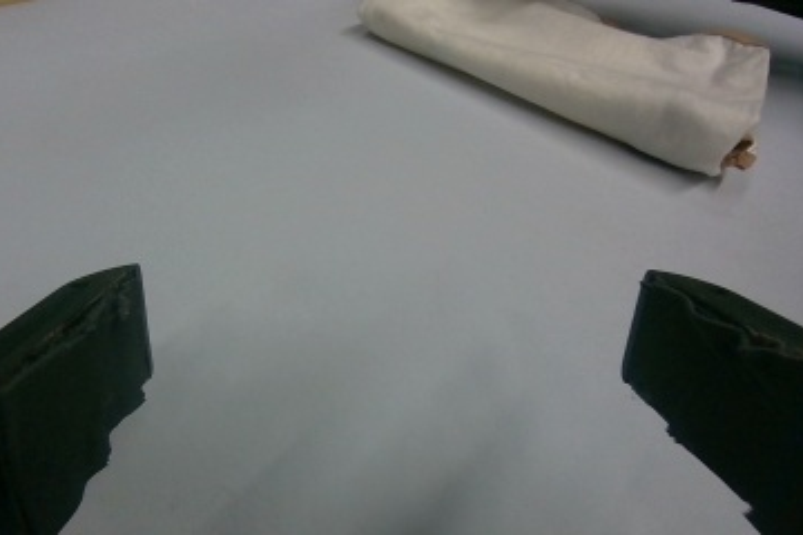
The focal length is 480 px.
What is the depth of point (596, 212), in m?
0.209
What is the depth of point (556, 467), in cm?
13.3
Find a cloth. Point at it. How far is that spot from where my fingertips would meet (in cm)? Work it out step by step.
Where the fingertips would meet: pixel (385, 295), depth ≈ 11.2 cm
Cloth: pixel (583, 76), depth ≈ 24.8 cm
Forward = object depth − fingertip depth = 24.8 − 11.2 = 13.6 cm
Right of the fingertips ≈ 11.6 cm
Down from the fingertips ≈ -10.5 cm
Straight-line distance = √(forward² + right² + down²) = √(13.6² + 11.6² + (-10.5)²) = 20.7 cm
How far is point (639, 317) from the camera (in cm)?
8.3
